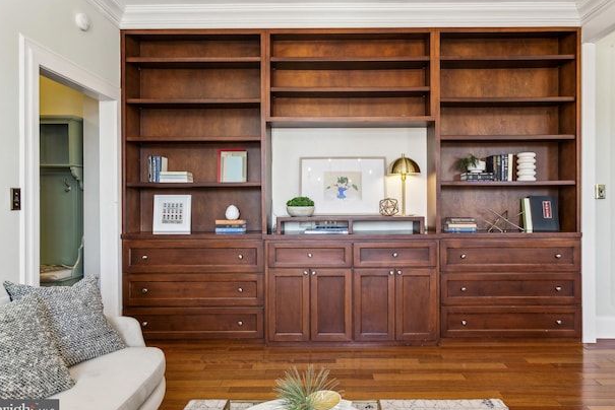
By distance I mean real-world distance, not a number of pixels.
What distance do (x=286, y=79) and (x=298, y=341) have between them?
2.27m

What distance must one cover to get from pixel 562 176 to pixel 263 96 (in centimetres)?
270

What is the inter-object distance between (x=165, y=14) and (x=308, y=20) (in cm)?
119

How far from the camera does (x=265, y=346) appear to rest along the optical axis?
344cm

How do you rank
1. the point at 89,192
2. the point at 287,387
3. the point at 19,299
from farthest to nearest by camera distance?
the point at 89,192, the point at 19,299, the point at 287,387

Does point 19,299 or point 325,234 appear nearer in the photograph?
point 19,299

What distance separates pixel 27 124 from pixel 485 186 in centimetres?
345

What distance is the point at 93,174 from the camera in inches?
143

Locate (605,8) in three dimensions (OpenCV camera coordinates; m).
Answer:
(2.28, -1.51, 3.21)

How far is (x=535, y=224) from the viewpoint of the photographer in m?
3.62

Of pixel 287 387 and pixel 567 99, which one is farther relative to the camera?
pixel 567 99

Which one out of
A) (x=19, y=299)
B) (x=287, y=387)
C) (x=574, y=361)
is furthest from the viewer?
(x=574, y=361)

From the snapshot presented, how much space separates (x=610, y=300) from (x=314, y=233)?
266 cm

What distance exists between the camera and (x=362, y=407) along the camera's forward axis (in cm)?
168

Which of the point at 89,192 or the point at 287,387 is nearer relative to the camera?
the point at 287,387

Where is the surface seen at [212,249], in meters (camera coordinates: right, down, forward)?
(-0.78, 0.36, 3.49)

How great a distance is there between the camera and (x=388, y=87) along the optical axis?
3567 mm

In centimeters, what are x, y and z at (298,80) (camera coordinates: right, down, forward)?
(-8, -112, 382)

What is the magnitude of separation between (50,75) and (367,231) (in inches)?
103

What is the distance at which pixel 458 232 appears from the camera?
3521 mm

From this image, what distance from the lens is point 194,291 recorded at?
3499 mm

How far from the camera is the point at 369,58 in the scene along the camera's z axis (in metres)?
3.50

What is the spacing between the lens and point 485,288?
3.44 m
